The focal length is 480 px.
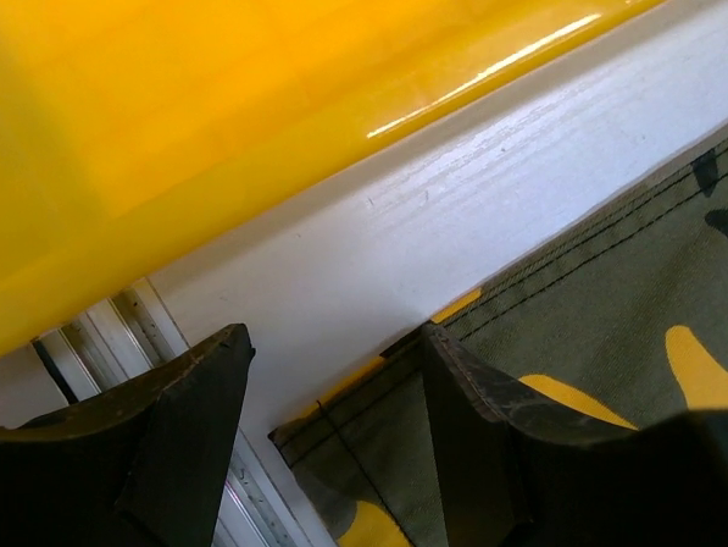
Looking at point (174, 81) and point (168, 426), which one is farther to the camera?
point (174, 81)

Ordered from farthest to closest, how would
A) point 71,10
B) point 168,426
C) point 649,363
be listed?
point 649,363
point 71,10
point 168,426

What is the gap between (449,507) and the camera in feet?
0.355

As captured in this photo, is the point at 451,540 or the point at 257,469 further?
the point at 257,469

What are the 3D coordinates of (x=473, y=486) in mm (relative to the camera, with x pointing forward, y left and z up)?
(86, -20, -39)

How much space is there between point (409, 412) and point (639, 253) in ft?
0.293

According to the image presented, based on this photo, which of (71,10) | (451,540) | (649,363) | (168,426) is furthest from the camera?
(649,363)

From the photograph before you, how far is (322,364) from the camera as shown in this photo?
15.1 centimetres

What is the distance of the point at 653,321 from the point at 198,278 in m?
0.146

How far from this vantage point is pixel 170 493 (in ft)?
0.285

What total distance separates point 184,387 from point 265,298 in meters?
0.056

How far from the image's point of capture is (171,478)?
87 mm

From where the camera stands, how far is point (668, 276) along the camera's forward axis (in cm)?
15.5

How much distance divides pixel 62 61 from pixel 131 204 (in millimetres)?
44

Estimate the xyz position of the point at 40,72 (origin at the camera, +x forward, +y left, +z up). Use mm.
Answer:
(136, 94, 58)

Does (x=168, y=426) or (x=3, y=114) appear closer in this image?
(x=168, y=426)

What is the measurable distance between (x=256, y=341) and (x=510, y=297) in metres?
0.081

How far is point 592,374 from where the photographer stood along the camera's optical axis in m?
0.157

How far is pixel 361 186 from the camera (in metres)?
0.147

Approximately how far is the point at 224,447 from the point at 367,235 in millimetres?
73

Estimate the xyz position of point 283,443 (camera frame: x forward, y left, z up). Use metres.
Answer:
(0.151, 0.026, -0.054)

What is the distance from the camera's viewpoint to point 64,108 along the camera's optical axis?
13.7 cm

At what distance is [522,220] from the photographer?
151 millimetres
